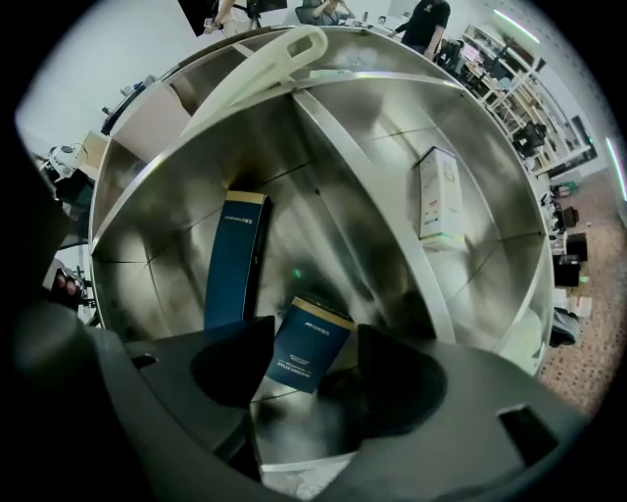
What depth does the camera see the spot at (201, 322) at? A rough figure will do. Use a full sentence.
From where the picture was taken, the spot at (201, 322) is about 0.12m away.

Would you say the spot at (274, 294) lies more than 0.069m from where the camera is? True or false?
True.

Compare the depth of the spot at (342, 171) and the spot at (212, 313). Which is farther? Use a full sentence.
Comparing the spot at (342, 171) with the spot at (212, 313), the object at greater depth is the spot at (212, 313).

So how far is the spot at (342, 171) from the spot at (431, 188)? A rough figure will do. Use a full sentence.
A string stretched from the spot at (342, 171) to the spot at (431, 188) would measure 0.12m.

